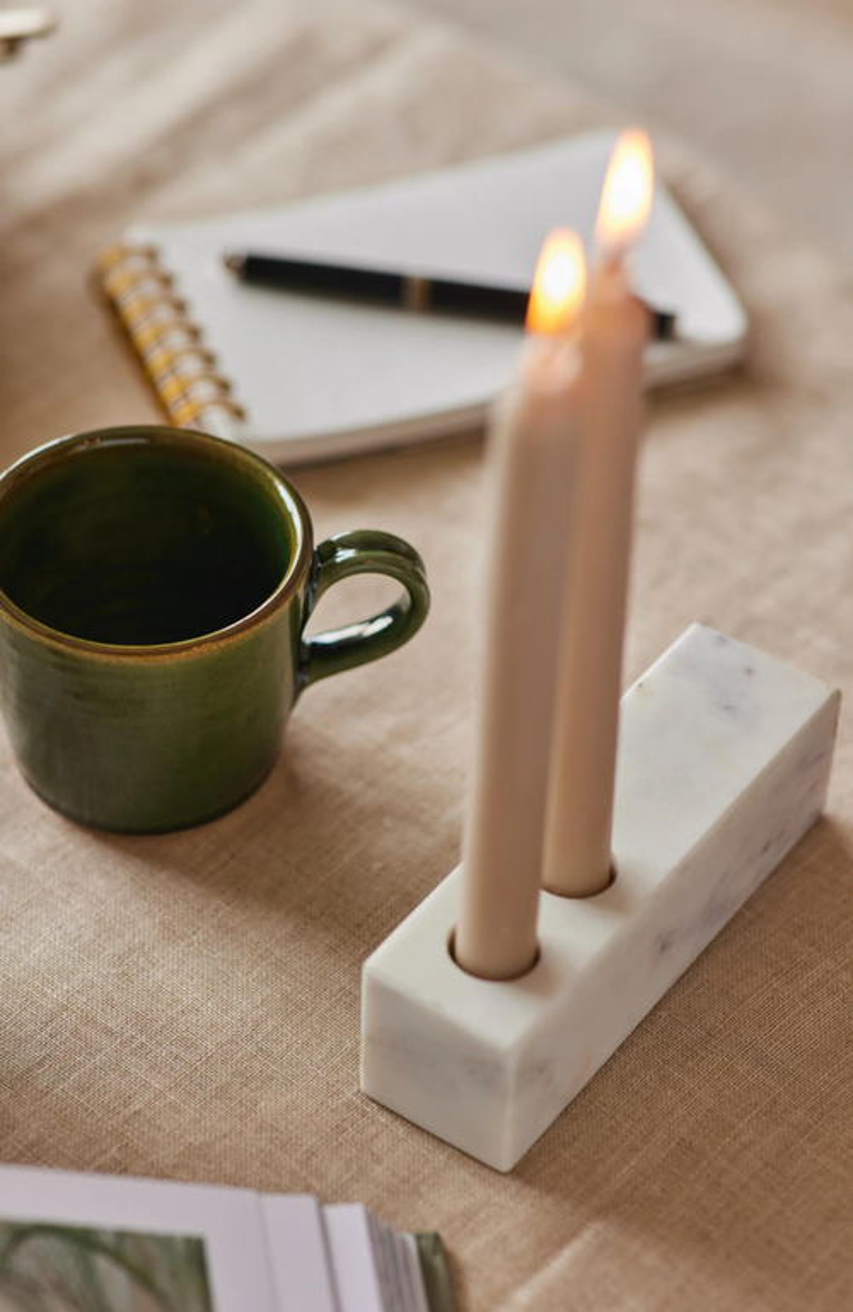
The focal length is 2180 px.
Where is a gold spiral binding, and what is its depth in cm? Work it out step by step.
Pixel: (166, 338)
Edges: (111, 246), (219, 429)
Span in the image = sqrt((219 - 111)^2 + (429 - 246)^2) = 212 px
Real span ≈ 6.9 cm
Distance from the camera = focal length * real span / span in the image = 2180 * 6.9 / 212 = 71.0 cm
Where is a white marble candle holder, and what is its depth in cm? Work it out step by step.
Pixel: (613, 942)
Edges: (413, 1121), (807, 676)
Span in the image = sqrt((807 - 413)^2 + (1121 - 676)^2) = 594 px
Real span ≈ 14.3 cm
Distance from the camera = focal length * real span / span in the image = 2180 * 14.3 / 594 = 52.5 cm
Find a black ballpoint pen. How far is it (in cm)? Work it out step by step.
Pixel: (398, 289)
Edges: (224, 261), (674, 326)
Span in the image = sqrt((674 - 224)^2 + (326 - 261)^2) = 455 px
Real span ≈ 15.2 cm
Distance from the camera = focal length * real span / span in the image = 2180 * 15.2 / 455 = 72.8 cm
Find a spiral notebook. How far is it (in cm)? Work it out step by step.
Pixel: (389, 352)
Edges: (133, 347), (707, 255)
Span in the image = sqrt((707 - 133)^2 + (347 - 255)^2) = 581 px
Real span ≈ 19.3 cm
Distance from the camera = focal length * real span / span in the image = 2180 * 19.3 / 581 = 72.4 cm
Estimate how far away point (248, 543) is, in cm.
58.4
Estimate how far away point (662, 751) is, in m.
0.547
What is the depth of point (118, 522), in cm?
59.1
